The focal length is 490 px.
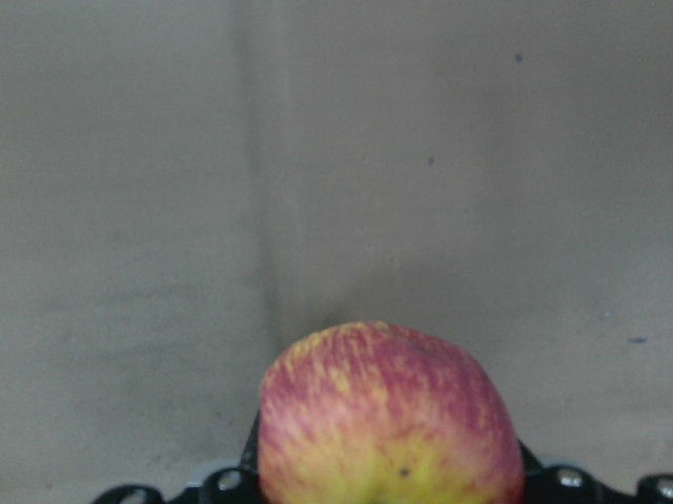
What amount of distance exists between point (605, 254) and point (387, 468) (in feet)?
0.398

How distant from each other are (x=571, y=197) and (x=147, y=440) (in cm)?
17.6

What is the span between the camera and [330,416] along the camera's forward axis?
113mm

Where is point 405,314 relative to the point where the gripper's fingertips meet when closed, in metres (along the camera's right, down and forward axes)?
(0.012, -0.036, 0.016)

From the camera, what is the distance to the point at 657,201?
0.179m

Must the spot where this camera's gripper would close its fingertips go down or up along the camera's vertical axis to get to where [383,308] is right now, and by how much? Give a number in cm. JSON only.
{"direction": "up", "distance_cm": 3.8}

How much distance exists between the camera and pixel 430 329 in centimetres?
17.7

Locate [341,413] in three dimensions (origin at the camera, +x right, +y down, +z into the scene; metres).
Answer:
(0.001, 0.037, 0.113)

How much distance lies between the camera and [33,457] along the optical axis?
173 millimetres

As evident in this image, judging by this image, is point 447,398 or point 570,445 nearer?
point 447,398

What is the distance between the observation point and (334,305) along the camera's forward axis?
0.175 m

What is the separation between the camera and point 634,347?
0.181 m

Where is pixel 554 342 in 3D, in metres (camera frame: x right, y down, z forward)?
(0.080, 0.033, 0.179)

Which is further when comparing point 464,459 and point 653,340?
point 653,340

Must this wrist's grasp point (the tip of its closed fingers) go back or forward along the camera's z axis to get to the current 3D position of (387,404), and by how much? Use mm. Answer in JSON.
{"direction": "back", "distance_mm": 47}

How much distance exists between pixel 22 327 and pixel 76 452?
48mm

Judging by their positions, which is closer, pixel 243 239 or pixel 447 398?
pixel 447 398

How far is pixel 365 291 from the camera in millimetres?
175

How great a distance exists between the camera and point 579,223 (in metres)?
0.178

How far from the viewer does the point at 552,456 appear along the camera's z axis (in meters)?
0.181

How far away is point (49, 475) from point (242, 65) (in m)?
0.161

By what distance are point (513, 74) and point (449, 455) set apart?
13.3 cm

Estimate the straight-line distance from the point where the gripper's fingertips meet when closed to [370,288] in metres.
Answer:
0.048

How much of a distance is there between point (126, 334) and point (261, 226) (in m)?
0.061

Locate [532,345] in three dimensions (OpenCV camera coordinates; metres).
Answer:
(0.071, 0.034, 0.179)
